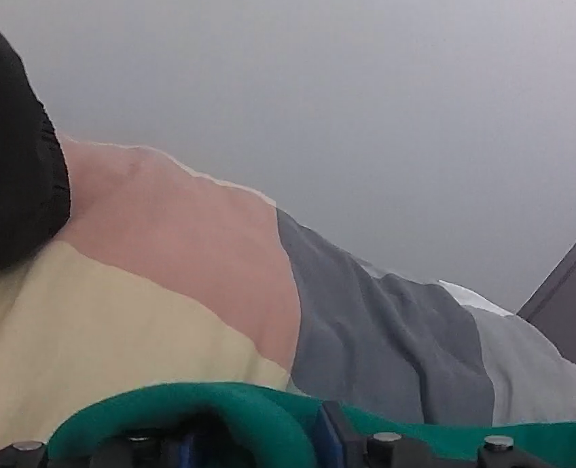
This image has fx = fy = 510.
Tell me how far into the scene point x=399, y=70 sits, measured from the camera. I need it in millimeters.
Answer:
1190 millimeters
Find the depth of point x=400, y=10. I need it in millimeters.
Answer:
1117 millimeters
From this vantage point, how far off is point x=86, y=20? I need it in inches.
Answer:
40.7 inches
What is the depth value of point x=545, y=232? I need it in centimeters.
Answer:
147.4 centimeters
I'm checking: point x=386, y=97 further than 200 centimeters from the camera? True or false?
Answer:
false
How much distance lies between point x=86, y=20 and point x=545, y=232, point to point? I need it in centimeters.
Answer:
143.6 centimeters
